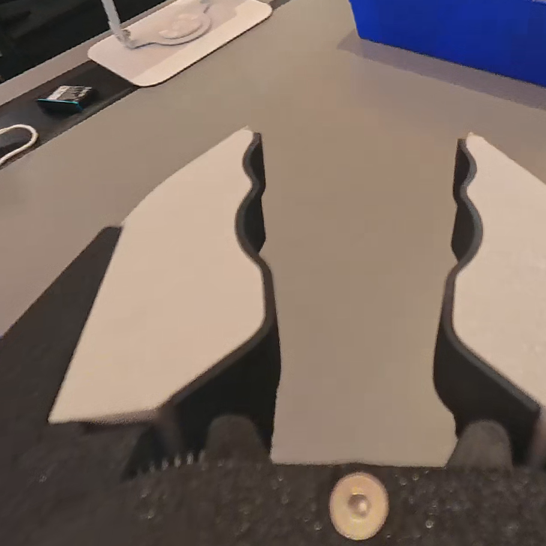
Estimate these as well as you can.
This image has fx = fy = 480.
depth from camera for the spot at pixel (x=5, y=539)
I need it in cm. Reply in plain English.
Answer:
The spot at pixel (x=5, y=539) sits about 6.2 centimeters away.
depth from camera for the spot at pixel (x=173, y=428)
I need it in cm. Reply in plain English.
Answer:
The spot at pixel (x=173, y=428) sits about 7.1 centimeters away.
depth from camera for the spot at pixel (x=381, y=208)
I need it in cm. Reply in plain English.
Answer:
The spot at pixel (x=381, y=208) sits about 41.4 centimeters away.
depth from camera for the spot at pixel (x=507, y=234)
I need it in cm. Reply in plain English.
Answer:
The spot at pixel (x=507, y=234) sits about 8.5 centimeters away.
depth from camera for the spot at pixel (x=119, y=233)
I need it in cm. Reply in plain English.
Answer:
The spot at pixel (x=119, y=233) sits about 9.6 centimeters away.
